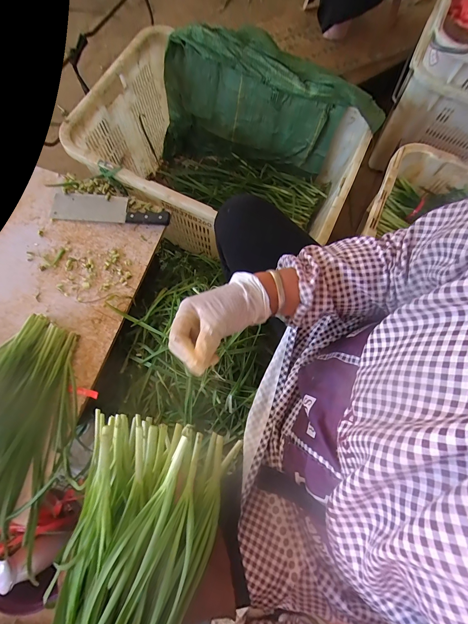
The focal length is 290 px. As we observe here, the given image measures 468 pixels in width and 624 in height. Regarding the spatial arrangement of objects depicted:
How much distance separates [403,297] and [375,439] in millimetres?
203

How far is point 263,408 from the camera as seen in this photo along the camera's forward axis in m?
0.48

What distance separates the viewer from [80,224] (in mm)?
643

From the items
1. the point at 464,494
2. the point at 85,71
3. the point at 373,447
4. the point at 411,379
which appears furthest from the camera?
the point at 85,71

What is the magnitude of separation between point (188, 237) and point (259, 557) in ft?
2.36

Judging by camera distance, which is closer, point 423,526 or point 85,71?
point 423,526

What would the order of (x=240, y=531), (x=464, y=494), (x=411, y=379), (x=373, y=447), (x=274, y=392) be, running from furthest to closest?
1. (x=274, y=392)
2. (x=240, y=531)
3. (x=411, y=379)
4. (x=373, y=447)
5. (x=464, y=494)

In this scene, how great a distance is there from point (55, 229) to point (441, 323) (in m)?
0.72

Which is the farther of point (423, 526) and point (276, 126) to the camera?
point (276, 126)

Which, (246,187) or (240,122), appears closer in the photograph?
(240,122)

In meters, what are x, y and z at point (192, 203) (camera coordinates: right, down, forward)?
(-0.089, -0.234, 0.626)

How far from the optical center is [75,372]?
0.57 metres

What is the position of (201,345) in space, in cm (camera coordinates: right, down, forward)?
(-3.4, 3.5, 30.6)

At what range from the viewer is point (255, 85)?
0.69 metres

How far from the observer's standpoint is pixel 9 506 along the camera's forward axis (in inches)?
19.81

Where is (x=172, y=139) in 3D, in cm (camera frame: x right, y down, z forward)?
(-20.4, -57.5, 96.6)

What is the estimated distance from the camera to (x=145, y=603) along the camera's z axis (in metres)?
0.29

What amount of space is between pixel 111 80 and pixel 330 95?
0.51m

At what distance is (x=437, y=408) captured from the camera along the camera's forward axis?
213 mm

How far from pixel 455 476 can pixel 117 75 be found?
0.94 metres

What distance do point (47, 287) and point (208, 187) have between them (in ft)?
1.80

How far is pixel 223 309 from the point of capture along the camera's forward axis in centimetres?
33.4

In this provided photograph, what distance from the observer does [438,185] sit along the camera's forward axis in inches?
30.27
